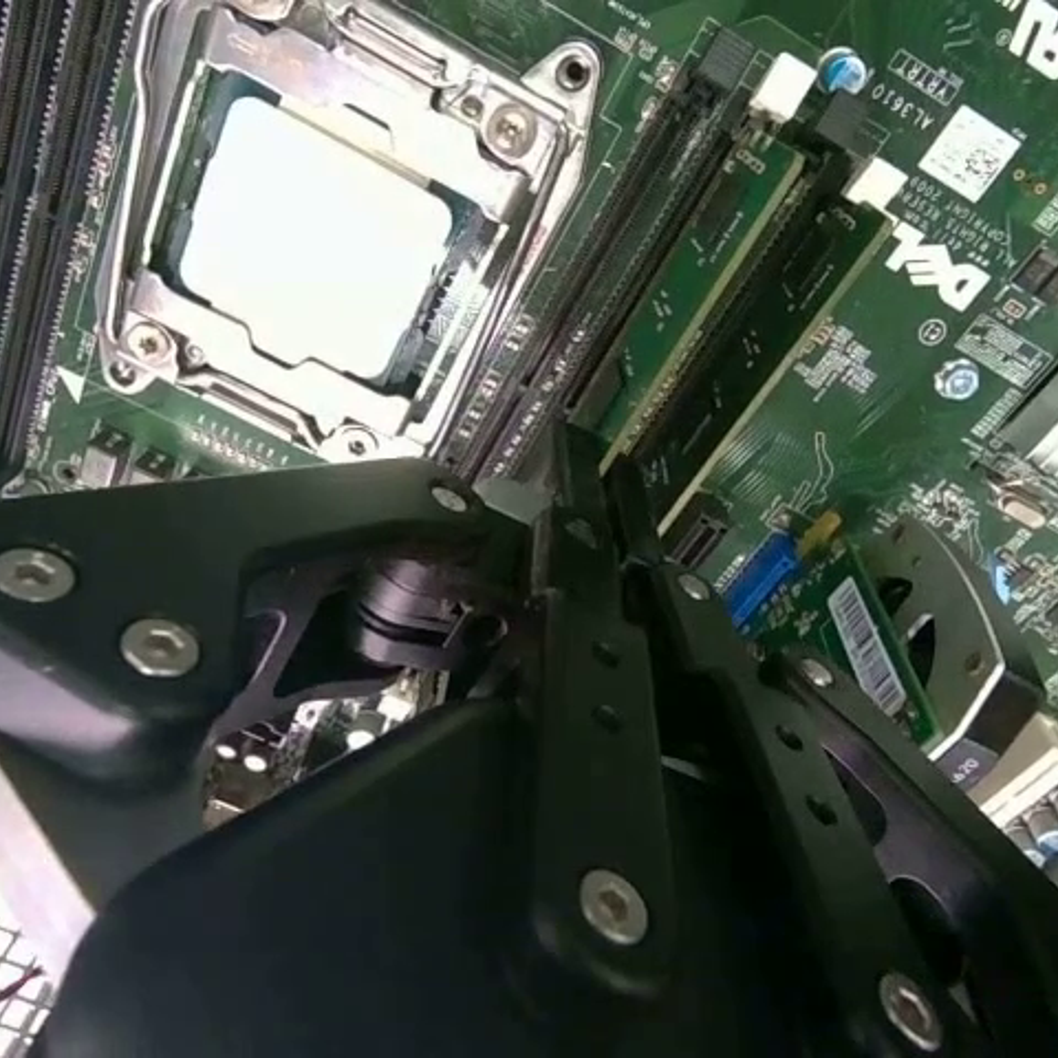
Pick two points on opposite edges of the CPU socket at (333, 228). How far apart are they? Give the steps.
Real size ≈ 7.7 cm
Edge pixels: (126, 190), (533, 265)
Size in pixels = √((533 - 126)² + (265 - 190)²) = 414 px
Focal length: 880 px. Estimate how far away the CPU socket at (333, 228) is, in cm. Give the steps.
Distance = focal length · real size / size in pixels = 880 · 7.7 / 414 = 16.4 cm
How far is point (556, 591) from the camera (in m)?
0.102
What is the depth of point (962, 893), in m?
0.093
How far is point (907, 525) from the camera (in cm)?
15.9
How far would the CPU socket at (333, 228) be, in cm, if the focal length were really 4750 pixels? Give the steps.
Distance = focal length · real size / size in pixels = 4750 · 7.7 / 414 = 88.3 cm
